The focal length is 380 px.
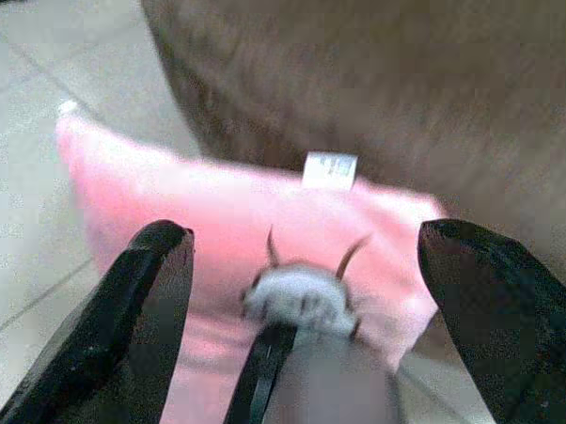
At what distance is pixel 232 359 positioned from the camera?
0.259m

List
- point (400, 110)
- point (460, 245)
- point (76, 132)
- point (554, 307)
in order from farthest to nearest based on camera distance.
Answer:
point (76, 132)
point (400, 110)
point (460, 245)
point (554, 307)

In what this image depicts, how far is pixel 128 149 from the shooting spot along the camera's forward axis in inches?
9.40

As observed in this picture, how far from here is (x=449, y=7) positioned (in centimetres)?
22.1

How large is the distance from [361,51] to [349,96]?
1.18 inches

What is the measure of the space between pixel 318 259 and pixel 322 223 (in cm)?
2.0

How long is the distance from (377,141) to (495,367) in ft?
0.501

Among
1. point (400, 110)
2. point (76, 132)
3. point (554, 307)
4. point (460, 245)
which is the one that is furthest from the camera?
point (76, 132)

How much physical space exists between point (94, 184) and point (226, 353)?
0.141 metres

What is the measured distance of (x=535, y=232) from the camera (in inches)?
7.43

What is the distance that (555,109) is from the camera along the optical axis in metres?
0.187

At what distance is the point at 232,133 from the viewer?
291mm

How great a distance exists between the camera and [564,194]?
181 mm

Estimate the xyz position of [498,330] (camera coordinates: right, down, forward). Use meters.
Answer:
(0.041, 0.022, 0.072)

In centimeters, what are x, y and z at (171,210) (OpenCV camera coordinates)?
(-6.4, -0.1, 21.9)

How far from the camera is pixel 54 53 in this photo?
3.130ft

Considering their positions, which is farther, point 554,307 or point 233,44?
point 233,44

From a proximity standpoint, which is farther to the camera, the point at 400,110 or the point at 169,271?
the point at 400,110

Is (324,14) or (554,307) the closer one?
(554,307)

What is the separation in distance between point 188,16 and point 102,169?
0.138 meters

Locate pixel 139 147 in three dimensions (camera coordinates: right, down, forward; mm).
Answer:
(-91, -41, 239)

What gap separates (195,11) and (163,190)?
0.494ft

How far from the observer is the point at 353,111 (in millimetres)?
214
